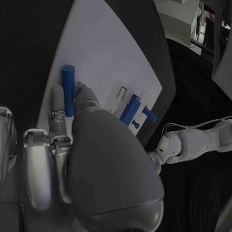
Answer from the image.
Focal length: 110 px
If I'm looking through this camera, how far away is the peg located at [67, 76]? 107 mm
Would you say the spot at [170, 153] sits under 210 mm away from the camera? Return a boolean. false
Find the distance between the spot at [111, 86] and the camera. 186 mm
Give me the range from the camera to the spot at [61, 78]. 112 mm
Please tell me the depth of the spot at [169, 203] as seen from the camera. 830 mm
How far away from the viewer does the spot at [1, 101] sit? 70 mm
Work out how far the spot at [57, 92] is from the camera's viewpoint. 108 mm
